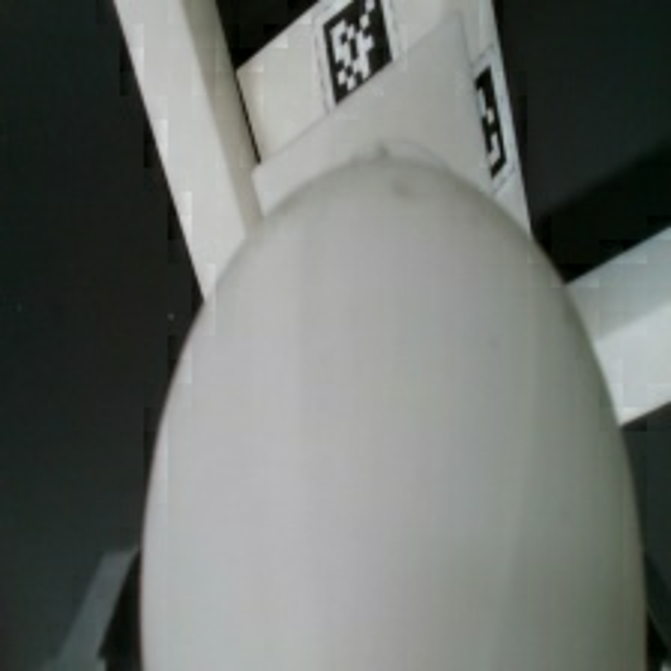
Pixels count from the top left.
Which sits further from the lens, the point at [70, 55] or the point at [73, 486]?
point at [73, 486]
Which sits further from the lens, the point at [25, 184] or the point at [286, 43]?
point at [25, 184]
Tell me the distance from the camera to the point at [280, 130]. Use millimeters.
173
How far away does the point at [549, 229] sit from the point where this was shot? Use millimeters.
179
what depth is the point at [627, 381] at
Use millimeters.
156
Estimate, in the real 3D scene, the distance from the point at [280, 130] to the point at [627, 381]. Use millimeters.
128
